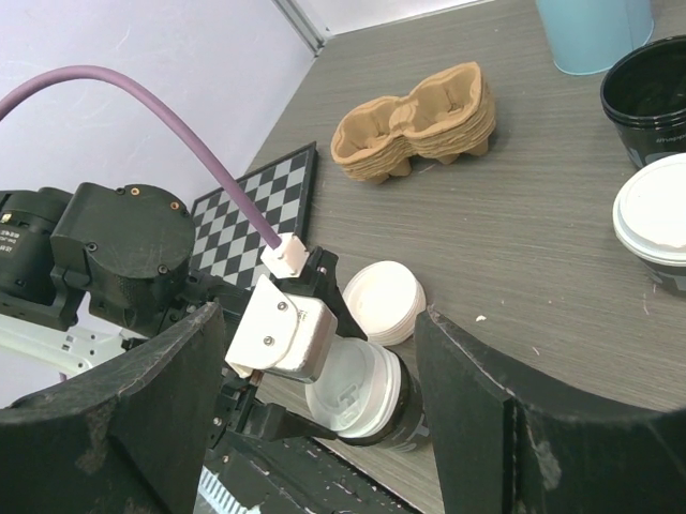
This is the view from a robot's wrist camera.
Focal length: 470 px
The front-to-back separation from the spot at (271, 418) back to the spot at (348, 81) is 59 cm.
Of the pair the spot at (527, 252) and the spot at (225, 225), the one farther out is the spot at (225, 225).
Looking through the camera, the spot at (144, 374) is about 9 cm away.
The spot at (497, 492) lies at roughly 8 cm from the camera.
